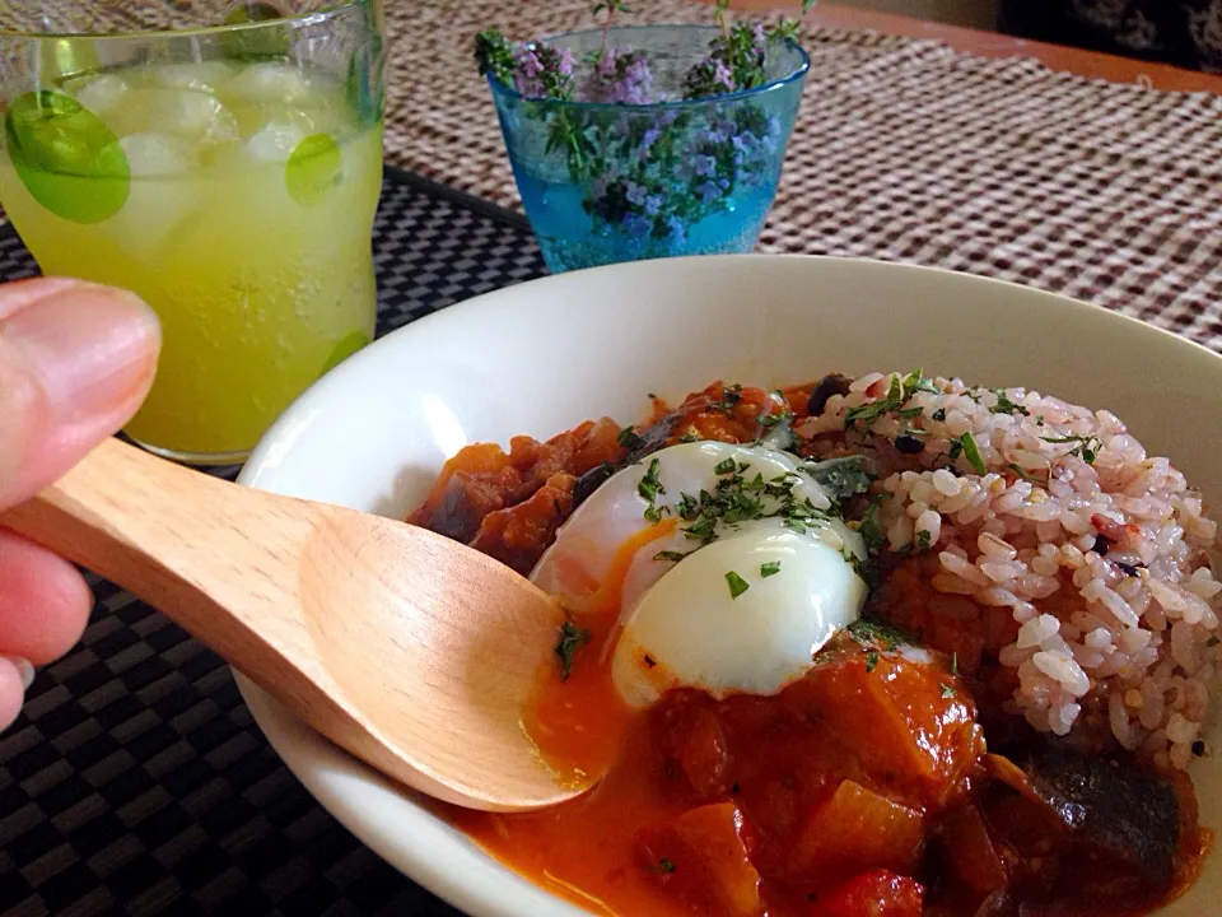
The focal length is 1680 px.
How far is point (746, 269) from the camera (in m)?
0.365
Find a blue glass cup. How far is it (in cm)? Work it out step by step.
Position in the image: (651, 150)
Edge pixels: (518, 184), (796, 115)
Span in the image = sqrt((796 - 518)**2 + (184 - 115)**2) = 286 px
Physical span ~ 6.8 cm
Depth = focal length * physical span / span in the image = 1680 * 6.8 / 286 = 39.9 cm
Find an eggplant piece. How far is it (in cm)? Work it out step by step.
Position in the image: (1108, 810)
Edge pixels: (1025, 746), (1174, 860)
Span in the image = sqrt((1174 - 1025)**2 + (860 - 746)**2) = 188 px
Physical span ~ 3.0 cm
Depth = focal length * physical span / span in the image = 1680 * 3.0 / 188 = 26.8 cm
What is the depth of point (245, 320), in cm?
36.0
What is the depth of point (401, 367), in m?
0.334
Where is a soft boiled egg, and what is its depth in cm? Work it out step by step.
Position in the image: (704, 580)
Edge pixels: (536, 567), (859, 577)
Span in the image = sqrt((859 - 536)**2 + (577 - 567)**2) = 323 px
Physical span ~ 5.6 cm
Depth = focal length * physical span / span in the image = 1680 * 5.6 / 323 = 29.1 cm
